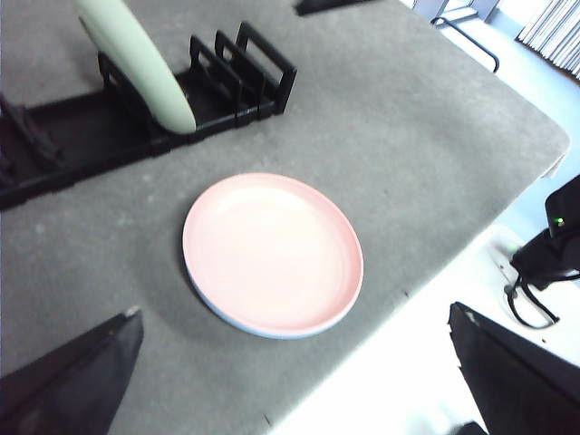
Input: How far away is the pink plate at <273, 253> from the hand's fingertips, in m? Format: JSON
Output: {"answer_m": 0.353}
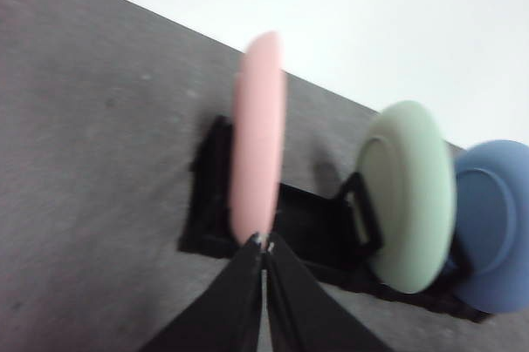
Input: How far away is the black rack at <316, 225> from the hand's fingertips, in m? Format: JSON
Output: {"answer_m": 0.371}
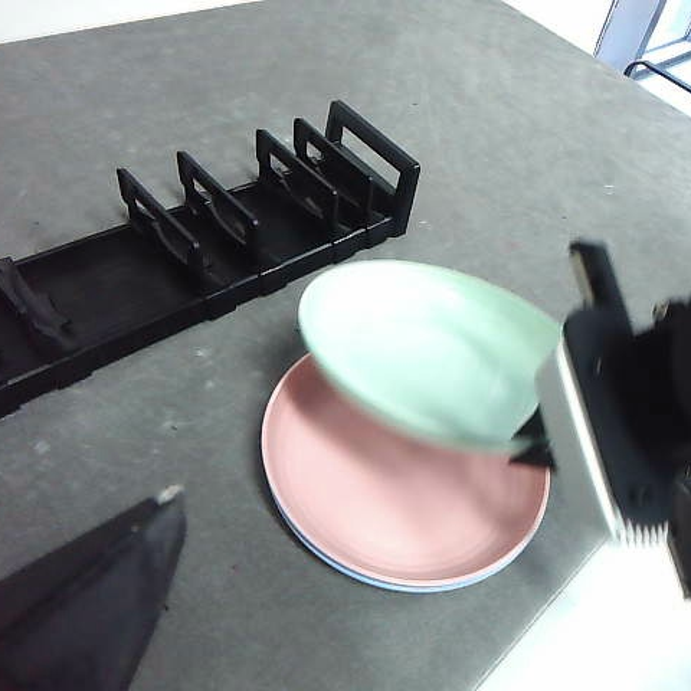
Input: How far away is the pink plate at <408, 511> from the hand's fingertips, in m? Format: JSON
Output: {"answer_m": 0.336}
